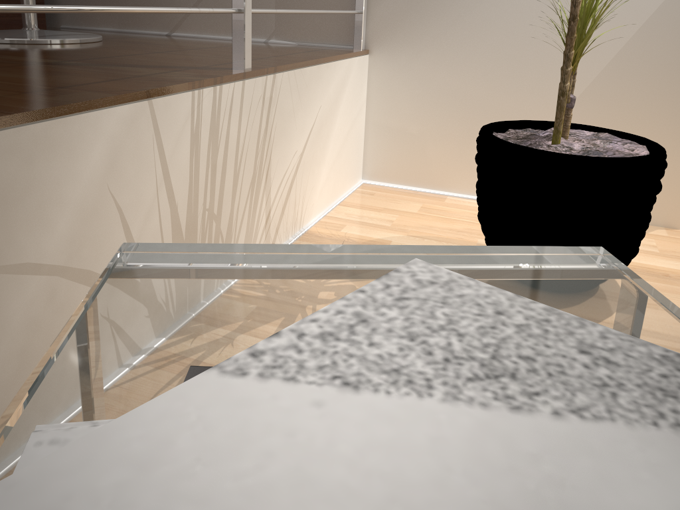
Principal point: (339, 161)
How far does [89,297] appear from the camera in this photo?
375mm

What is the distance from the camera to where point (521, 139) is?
1292 mm

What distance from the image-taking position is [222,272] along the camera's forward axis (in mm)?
417

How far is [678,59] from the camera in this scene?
1.59 metres

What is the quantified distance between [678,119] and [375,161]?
2.96 ft

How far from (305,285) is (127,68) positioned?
34.3 inches

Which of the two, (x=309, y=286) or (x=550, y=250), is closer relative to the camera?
(x=309, y=286)

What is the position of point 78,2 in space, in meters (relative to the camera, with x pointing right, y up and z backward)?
(-1.01, 0.62, -2.25)

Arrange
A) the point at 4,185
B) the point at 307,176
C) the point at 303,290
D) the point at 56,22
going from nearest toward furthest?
the point at 303,290 < the point at 4,185 < the point at 307,176 < the point at 56,22

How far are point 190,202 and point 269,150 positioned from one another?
0.31 m

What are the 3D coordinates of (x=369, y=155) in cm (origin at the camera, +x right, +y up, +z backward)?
(10, 2, -198)

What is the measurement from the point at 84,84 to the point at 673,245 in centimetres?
150

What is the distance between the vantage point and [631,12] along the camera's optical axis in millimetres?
1607

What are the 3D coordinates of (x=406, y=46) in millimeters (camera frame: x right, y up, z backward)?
(212, 366, -1847)

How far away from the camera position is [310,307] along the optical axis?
375mm

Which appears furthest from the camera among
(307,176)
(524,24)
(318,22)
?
(318,22)

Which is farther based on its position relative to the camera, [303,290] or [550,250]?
[550,250]

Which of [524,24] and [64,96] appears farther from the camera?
[524,24]

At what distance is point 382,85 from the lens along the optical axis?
1904 millimetres

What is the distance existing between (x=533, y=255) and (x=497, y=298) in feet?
0.98

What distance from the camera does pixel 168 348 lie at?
32 cm

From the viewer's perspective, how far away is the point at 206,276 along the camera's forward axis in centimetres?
41

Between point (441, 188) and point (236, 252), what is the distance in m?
1.52
